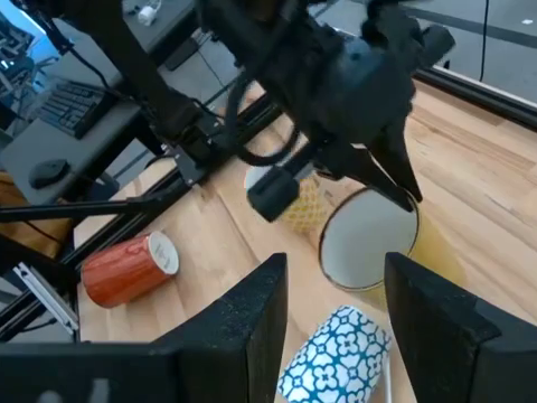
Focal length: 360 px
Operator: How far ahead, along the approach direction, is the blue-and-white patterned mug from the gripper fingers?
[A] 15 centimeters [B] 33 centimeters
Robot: [A]
